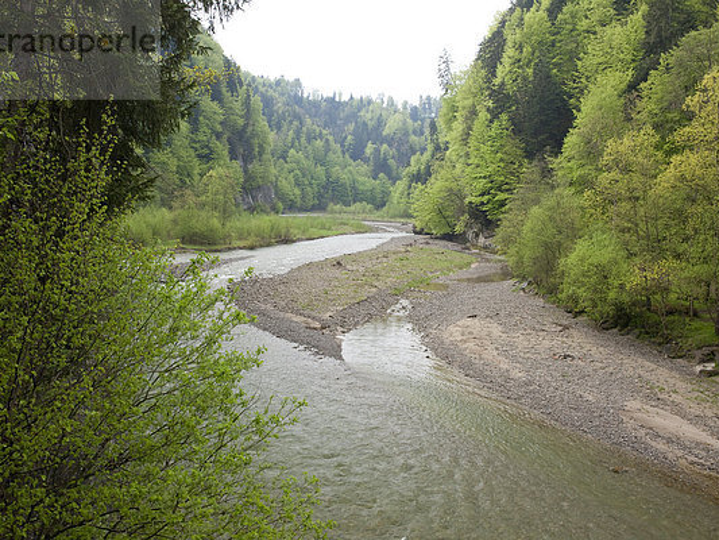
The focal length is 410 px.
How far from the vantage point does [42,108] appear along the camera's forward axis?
4.65 metres

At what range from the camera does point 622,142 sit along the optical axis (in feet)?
71.7

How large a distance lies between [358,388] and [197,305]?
35.2ft

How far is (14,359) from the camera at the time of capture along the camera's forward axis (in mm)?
3928

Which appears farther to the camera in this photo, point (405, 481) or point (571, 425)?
point (571, 425)

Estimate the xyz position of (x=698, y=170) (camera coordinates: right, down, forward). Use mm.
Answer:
(14005, -4093, 17089)

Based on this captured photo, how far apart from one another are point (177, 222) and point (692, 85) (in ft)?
170

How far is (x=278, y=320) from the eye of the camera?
22.9 m

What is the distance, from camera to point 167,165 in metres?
69.0

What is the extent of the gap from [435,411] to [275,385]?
18.4 ft

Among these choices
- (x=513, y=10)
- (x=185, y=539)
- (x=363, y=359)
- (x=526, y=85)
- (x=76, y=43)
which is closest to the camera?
(x=185, y=539)

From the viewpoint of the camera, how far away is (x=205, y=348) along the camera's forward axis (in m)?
5.28

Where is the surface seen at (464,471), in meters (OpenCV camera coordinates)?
(2.63, 5.05, 10.37)

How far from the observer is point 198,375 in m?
5.02

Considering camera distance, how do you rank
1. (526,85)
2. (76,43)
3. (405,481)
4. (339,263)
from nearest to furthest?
(76,43) → (405,481) → (339,263) → (526,85)

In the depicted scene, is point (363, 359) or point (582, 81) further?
point (582, 81)

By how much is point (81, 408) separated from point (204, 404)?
4.26 ft

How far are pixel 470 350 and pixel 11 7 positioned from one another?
18424 mm

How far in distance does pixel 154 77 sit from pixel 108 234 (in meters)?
6.25

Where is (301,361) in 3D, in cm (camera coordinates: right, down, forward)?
(-244, 384, 1746)

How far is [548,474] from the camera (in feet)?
34.0

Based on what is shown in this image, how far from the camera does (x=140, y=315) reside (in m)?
5.02

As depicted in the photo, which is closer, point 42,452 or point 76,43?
point 42,452
